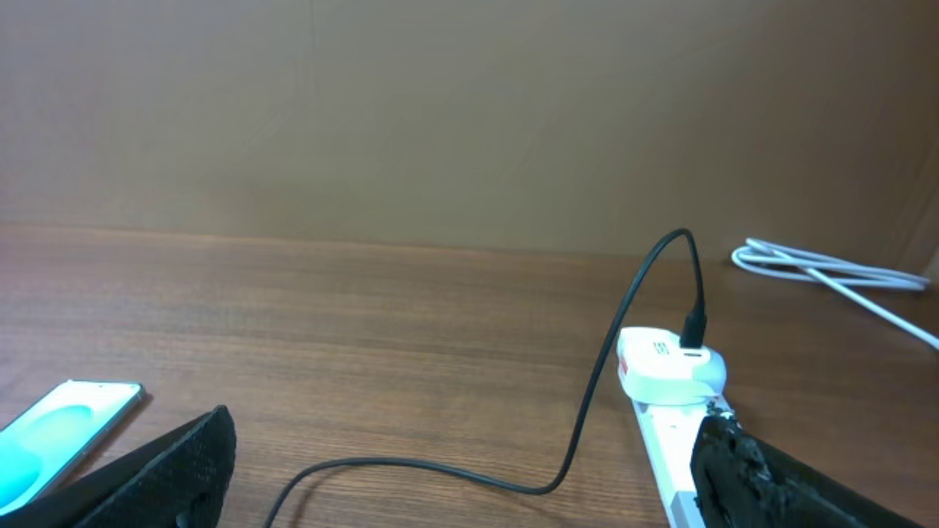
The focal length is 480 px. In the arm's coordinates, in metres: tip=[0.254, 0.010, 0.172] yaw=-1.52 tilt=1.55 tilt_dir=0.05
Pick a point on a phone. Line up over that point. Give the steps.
Phone: pixel (63, 426)
Going straight down, the gripper lands: below the picture
Gap right in the picture ≈ -0.275 m
Gap up in the picture ≈ 0.172 m
Picture right, in the arm's axes = (cos(yaw), sin(yaw)) = (cos(-1.52), sin(-1.52)) = (0.051, -0.999)
Picture up, in the arm's axes = (-sin(yaw), cos(yaw)) = (0.999, 0.051)
Move = gap right × picture right + gap up × picture up = -0.275 × (0.051, -0.999) + 0.172 × (0.999, 0.051) = (0.158, 0.283) m
Target = tip + move = (0.254, 0.010) + (0.158, 0.283) = (0.412, 0.293) m
Length of the move = √(0.158² + 0.283²) = 0.324 m
Lined up before moving (within 0.02 m)? 0.324 ≥ 0.02, so no
